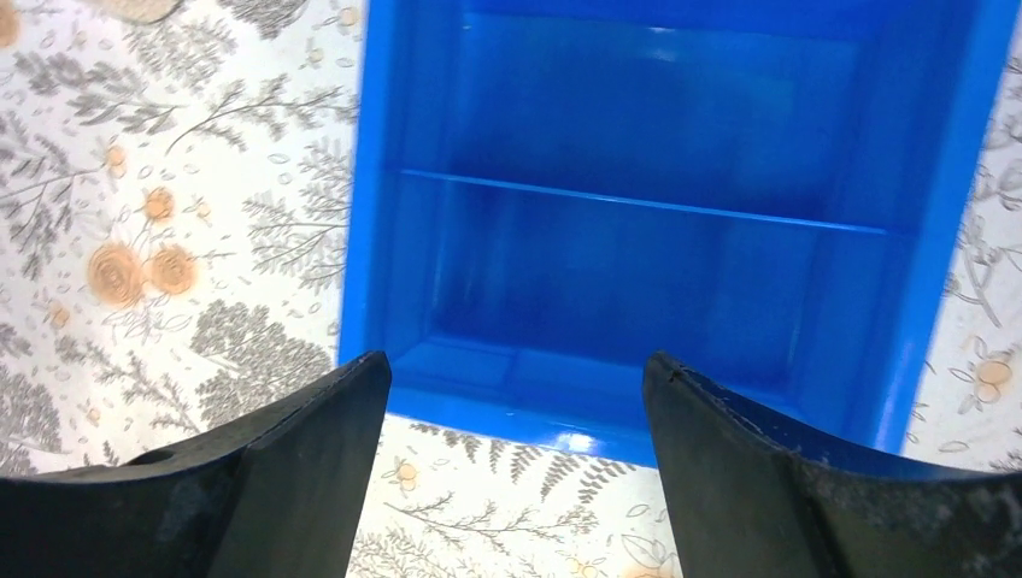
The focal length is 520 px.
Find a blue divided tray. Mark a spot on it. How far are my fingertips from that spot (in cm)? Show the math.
Where the fingertips would meet: pixel (513, 359), depth: about 14.9 cm
Blue divided tray: pixel (662, 175), depth: about 24.6 cm
Ahead = object depth - fingertip depth = 24.6 - 14.9 = 9.7 cm
Right of the fingertips: about 7.0 cm
Down from the fingertips: about -7.5 cm
Total distance = sqrt(ahead^2 + right^2 + down^2) = sqrt(9.7^2 + 7.0^2 + (-7.5)^2) = 14.1 cm
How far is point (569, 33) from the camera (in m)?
0.24
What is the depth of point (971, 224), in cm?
22.9
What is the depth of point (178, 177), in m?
0.29
